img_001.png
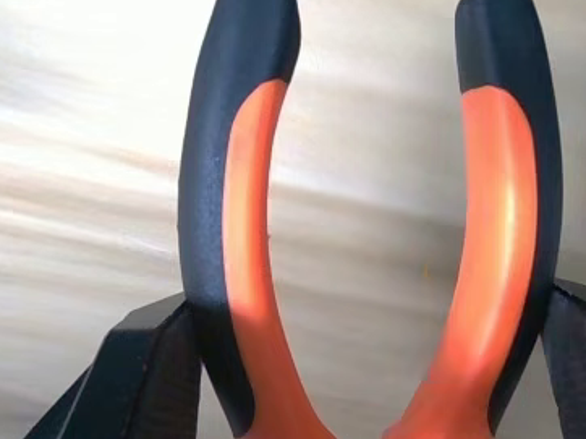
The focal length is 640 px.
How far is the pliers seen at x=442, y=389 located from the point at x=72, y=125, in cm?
approximately 16.7 cm

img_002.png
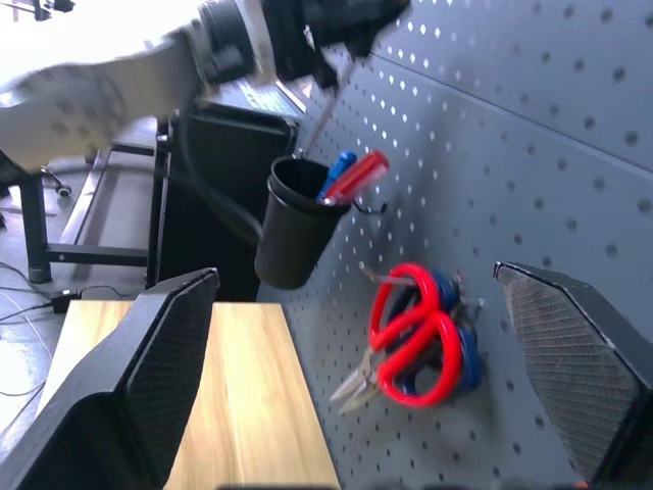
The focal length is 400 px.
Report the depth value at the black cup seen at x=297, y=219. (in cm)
approximately 35.2 cm

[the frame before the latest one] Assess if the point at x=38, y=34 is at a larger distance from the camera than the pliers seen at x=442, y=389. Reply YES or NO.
YES

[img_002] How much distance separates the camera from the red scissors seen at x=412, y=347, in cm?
approximately 25.6 cm

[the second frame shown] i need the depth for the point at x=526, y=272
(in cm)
approximately 9.4 cm

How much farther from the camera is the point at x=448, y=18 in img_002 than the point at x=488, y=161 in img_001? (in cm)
22.0 cm

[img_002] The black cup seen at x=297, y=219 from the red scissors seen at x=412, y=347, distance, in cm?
approximately 15.2 cm

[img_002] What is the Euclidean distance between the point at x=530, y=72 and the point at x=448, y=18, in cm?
approximately 10.6 cm

